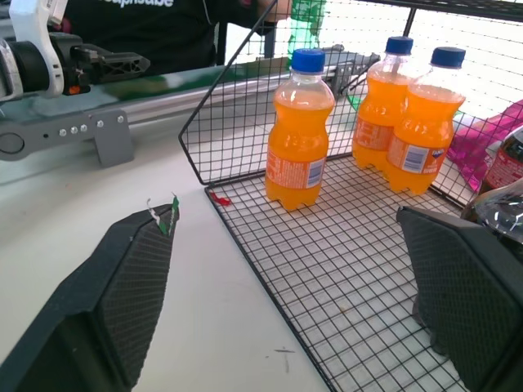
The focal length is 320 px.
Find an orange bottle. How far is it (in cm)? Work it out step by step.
Pixel: (389, 77)
Edge pixels: (358, 166), (406, 37)
Size in the image = √((406 - 358)² + (166 - 37)²) = 138 px
True size ≈ 15.9 cm
Distance from the camera = focal length · true size / size in the image = 320 · 15.9 / 138 = 36.9 cm
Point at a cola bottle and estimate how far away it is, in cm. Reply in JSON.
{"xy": [505, 171], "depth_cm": 26.2}
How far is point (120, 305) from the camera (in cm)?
6.2
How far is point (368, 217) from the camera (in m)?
0.347
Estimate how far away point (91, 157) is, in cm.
42.5
